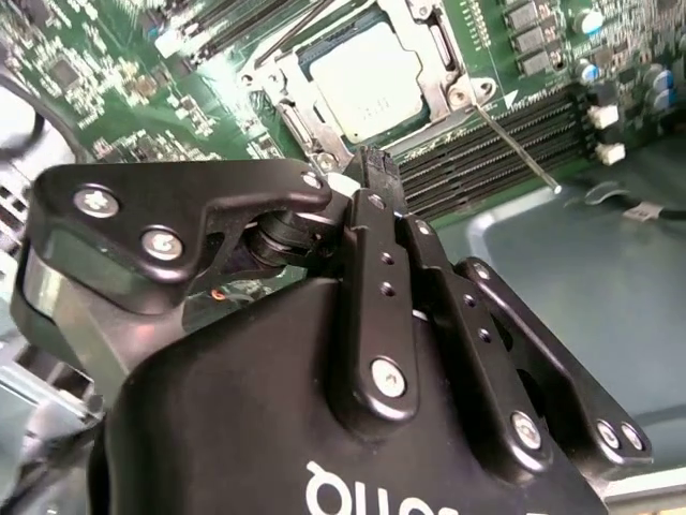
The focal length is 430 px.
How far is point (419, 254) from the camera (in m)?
0.117
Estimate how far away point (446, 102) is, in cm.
19.3
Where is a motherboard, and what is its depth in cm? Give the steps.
Position in the image: (151, 79)
Edge pixels: (54, 109), (674, 109)
Apparent span = 674 - 54 = 620 px
Actual span ≈ 29.7 cm
Depth = focal length * actual span / apparent span = 430 * 29.7 / 620 = 20.6 cm
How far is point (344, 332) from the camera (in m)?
0.076
